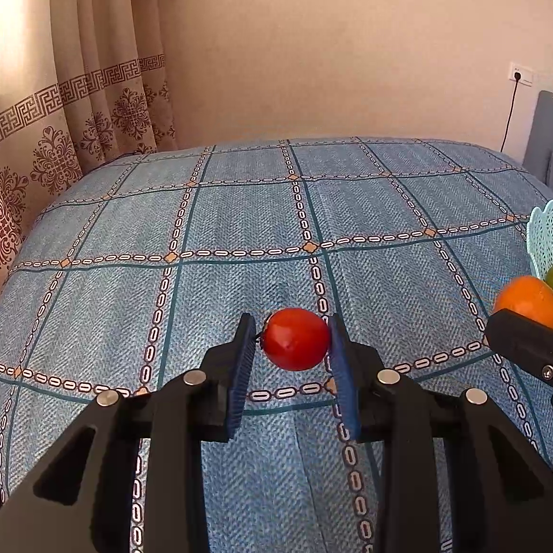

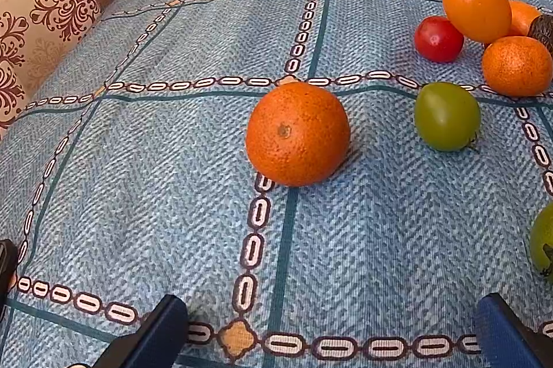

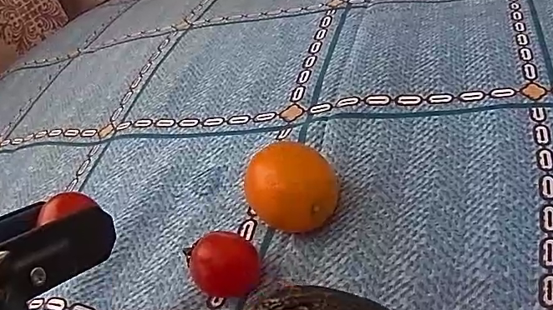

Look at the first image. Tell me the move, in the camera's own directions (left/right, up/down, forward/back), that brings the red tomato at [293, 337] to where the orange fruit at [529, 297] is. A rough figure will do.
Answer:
98 mm right, then 14 mm up, then 18 mm back.
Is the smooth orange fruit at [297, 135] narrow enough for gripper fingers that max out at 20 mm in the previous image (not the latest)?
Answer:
No.
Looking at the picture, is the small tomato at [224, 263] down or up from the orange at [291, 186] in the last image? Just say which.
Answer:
Down.
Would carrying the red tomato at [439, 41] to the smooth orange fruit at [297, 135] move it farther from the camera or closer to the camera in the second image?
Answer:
Closer.
